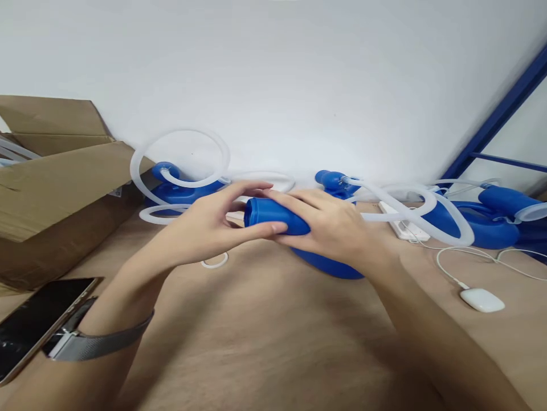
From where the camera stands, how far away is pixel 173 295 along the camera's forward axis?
33.5cm

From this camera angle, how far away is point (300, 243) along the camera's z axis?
0.208 meters

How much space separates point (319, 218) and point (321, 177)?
1.203ft

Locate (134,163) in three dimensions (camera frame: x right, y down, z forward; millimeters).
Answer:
(-315, -129, 426)

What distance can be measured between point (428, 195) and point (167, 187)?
2.124ft

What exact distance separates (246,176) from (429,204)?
494mm

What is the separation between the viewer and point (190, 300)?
32.5 centimetres

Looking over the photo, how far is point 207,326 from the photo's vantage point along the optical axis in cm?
28.9

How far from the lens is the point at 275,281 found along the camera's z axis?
354 millimetres

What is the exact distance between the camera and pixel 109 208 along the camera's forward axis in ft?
1.605

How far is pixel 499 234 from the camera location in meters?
0.420

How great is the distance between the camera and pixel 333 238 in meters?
0.183

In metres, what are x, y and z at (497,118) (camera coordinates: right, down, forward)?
(0.668, -0.341, 0.474)

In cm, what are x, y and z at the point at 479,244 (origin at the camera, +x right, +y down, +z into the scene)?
(57.1, 14.2, 44.9)

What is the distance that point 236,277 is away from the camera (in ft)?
1.207
